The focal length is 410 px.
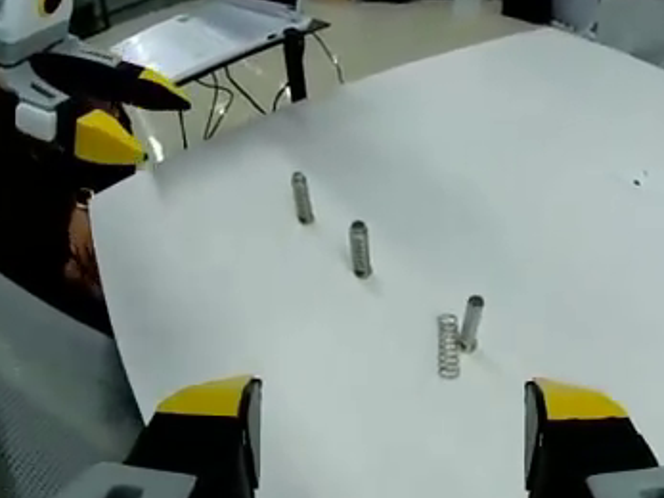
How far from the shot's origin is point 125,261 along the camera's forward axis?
16.44 inches

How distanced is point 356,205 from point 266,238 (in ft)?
0.339

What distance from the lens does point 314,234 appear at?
1.356 feet

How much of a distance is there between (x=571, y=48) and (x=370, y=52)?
8.051 ft

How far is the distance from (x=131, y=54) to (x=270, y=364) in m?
0.543

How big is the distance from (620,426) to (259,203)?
43.0cm

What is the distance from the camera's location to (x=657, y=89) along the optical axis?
602mm

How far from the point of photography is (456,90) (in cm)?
62.2

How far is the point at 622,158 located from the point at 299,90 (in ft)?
1.976

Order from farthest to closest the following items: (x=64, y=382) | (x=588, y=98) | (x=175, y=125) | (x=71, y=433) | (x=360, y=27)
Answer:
(x=360, y=27), (x=175, y=125), (x=588, y=98), (x=64, y=382), (x=71, y=433)

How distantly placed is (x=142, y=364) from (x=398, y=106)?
50.6 centimetres

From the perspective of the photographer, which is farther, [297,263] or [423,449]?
[297,263]

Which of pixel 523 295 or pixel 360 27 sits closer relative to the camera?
pixel 523 295

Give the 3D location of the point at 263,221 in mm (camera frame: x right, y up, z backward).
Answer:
(-75, 29, -438)

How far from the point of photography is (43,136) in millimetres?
199

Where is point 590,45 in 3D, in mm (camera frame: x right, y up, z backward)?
(669, 528, -805)

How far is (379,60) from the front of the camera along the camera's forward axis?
2.820 metres

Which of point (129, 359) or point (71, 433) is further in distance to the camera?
point (129, 359)

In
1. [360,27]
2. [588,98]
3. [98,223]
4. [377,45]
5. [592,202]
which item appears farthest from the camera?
[360,27]

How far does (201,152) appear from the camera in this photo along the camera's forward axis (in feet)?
1.845

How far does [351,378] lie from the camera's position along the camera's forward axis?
29.6cm

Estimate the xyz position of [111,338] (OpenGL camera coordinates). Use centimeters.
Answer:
(-21.8, -9.1, -35.3)

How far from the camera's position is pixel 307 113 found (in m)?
0.610
